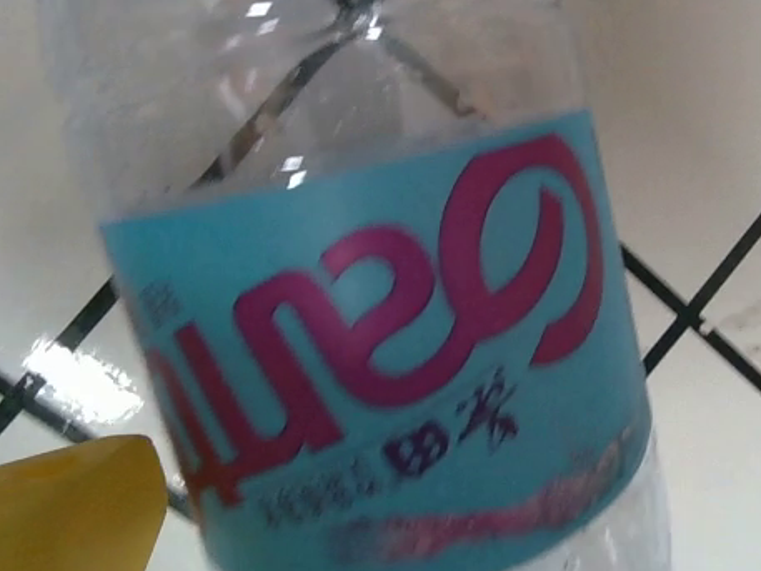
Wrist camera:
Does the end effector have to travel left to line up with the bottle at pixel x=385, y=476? yes
